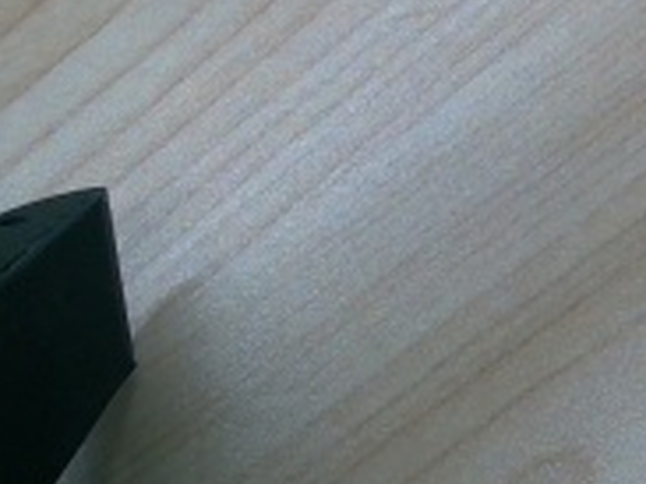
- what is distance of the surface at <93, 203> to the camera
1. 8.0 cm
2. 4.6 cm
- 1.
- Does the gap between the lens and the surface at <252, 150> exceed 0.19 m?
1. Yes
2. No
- 2.
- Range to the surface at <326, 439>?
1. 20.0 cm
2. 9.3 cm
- 2.
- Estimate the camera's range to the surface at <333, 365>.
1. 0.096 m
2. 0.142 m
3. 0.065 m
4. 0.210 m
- 1.
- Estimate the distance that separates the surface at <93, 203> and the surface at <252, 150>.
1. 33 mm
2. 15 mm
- 1.
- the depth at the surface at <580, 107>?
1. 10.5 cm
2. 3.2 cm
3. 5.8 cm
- 1.
